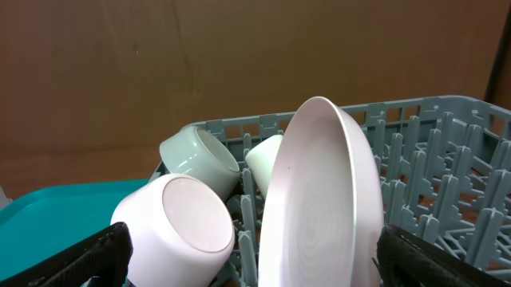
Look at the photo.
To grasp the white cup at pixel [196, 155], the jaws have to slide left.
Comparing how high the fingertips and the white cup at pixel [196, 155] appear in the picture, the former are lower.
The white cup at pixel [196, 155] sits 0.30 metres from the camera.
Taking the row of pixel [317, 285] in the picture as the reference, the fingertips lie above it.
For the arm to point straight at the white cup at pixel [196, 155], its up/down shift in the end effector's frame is 0.07 metres down.
